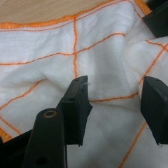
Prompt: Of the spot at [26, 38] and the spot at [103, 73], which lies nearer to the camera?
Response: the spot at [103, 73]

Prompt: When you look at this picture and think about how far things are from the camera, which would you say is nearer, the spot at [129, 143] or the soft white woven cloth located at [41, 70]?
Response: the spot at [129, 143]

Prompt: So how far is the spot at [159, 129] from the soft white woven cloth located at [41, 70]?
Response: 0.082 meters

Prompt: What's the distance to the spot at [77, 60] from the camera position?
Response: 0.109 meters

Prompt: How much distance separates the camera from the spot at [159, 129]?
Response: 0.069 meters

